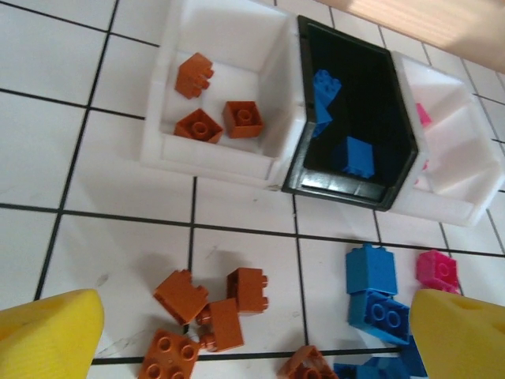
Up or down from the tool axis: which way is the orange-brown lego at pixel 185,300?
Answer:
down
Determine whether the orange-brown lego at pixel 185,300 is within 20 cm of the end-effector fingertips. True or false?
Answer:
true
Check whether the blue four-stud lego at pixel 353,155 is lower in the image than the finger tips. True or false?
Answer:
false
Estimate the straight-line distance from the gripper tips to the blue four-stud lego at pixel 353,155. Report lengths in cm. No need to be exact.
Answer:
roughly 26 cm
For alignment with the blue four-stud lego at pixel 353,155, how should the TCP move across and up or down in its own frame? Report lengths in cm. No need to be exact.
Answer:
10 cm to the right; 4 cm down
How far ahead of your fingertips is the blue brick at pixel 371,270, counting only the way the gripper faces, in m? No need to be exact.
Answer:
roughly 0.14 m
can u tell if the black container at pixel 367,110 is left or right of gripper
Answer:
right
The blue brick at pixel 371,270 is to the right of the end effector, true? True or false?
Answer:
true
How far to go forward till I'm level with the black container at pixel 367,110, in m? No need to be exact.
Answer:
roughly 0.29 m
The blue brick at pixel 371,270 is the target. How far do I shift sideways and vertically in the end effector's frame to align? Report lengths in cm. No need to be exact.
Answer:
10 cm to the right; 11 cm down
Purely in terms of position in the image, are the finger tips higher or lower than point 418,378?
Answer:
higher
